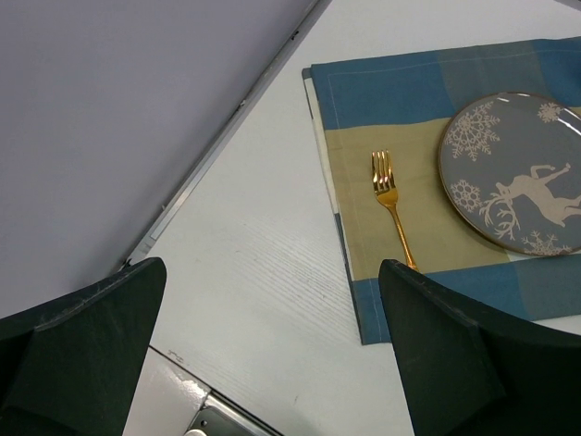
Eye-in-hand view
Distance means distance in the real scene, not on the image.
distance from the point at <484, 33> to the point at <522, 353> is roughly 58.6 centimetres
The point at <37, 227> appears at a camera distance of 30.8 centimetres.
Of the point at <484, 33> and the point at <109, 165>, the one nearer the lens is the point at <109, 165>.
Of the two, the point at <522, 353> and the point at <426, 406>, the one nearest the camera is the point at <522, 353>.
The image puts the point at <99, 181> at a depth of 34.9 centimetres.
The z-distance from the camera to the point at <513, 404> is 6.3 centimetres.
